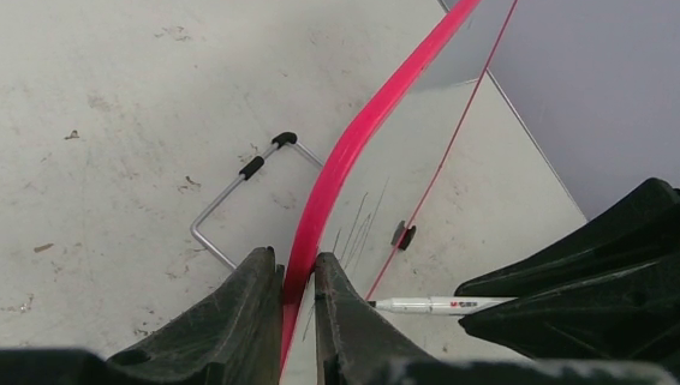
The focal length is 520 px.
Of pixel column 380, row 162 and pixel column 228, row 96, the camera is farther from pixel column 380, row 162.
Between pixel column 622, row 110 and pixel column 166, row 156, the one closer to the camera is pixel column 166, row 156.
The actual distance between pixel column 166, row 156 and pixel column 380, row 162 is close to 24.9 cm.
